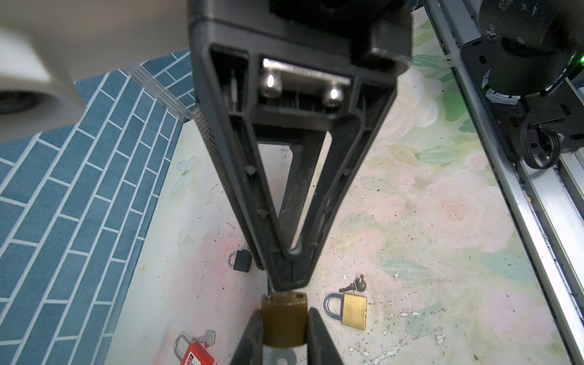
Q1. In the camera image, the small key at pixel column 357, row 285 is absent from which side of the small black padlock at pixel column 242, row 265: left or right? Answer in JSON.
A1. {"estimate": "left"}

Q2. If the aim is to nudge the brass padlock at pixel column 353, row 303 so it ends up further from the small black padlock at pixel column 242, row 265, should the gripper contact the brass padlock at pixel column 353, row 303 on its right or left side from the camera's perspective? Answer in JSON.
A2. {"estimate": "left"}

